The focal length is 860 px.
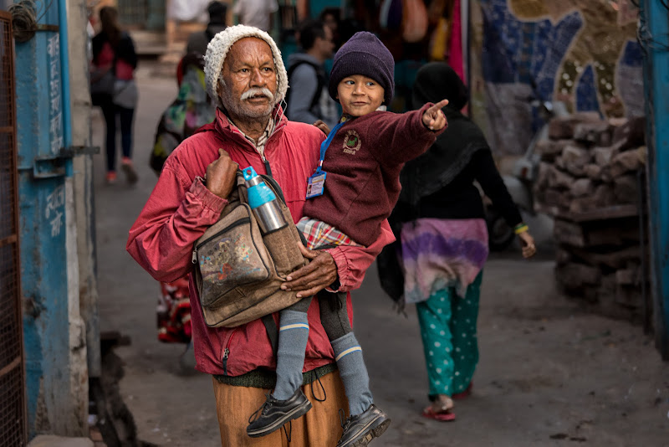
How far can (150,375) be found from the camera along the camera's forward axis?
5.43m

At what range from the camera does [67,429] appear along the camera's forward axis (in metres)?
4.14

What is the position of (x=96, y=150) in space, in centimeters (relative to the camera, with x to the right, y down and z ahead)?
(-117, -36, 423)

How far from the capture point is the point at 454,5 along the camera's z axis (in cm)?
863

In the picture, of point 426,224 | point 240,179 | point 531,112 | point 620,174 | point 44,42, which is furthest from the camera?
point 531,112

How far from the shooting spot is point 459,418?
186 inches

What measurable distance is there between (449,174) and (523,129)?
178 inches

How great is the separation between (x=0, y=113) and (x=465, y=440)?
8.96 ft

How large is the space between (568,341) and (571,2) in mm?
3825

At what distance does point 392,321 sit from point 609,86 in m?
3.22

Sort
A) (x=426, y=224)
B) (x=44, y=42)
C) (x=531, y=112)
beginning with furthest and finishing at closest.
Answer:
(x=531, y=112) > (x=426, y=224) > (x=44, y=42)

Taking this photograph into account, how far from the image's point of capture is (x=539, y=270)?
7789mm

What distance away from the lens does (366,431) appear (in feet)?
8.44

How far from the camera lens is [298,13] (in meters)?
11.3

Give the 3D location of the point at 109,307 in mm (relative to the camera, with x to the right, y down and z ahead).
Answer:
(-1849, 690, 7043)

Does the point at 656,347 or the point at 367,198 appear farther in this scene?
the point at 656,347

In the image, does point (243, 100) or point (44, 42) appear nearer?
point (243, 100)

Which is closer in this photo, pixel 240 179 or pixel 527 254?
pixel 240 179

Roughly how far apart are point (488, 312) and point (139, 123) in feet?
25.0

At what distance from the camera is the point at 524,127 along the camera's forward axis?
889 centimetres

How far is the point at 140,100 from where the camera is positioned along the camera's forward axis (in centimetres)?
1444

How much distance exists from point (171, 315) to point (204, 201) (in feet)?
10.1

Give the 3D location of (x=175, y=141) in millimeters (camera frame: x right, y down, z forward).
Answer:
(-994, -509, 5355)
